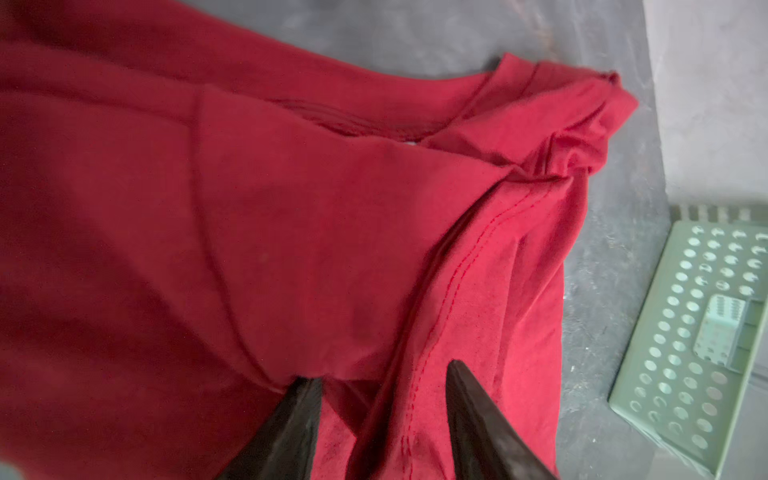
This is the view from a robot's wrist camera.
EE-frame delta to the red t-shirt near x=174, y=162	Left by 51 mm; up by 72 mm; forward by 5 mm
gripper lateral delta to the mint-green basket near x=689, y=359	Right by 316 mm
forward gripper travel left to the mint-green basket	125 mm
